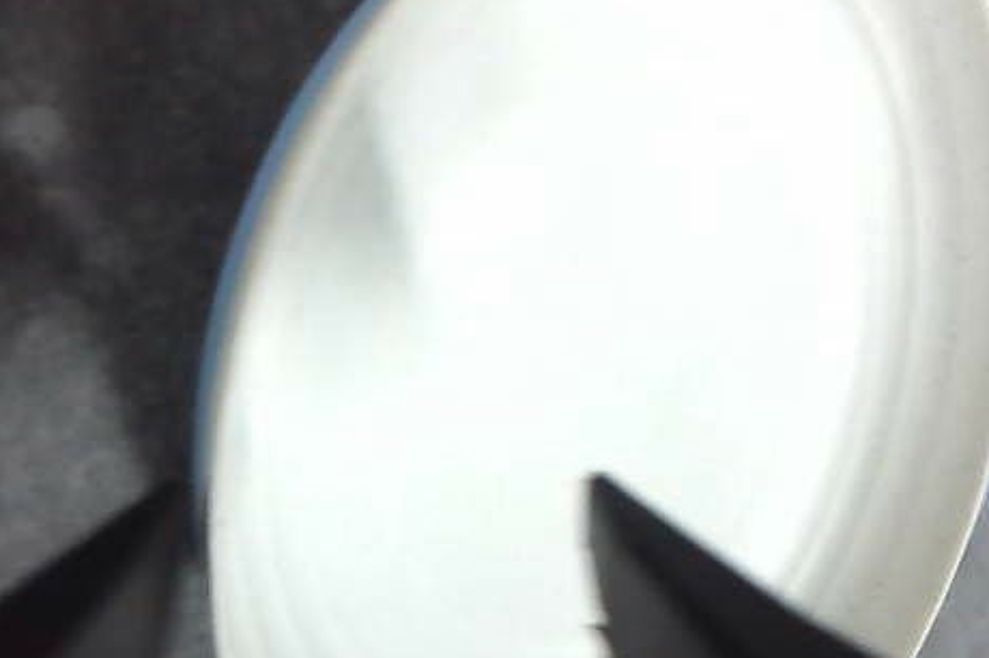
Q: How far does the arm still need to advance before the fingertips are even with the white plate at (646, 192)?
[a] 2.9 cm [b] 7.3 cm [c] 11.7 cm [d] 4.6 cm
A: [b]
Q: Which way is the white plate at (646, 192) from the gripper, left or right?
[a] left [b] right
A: [b]
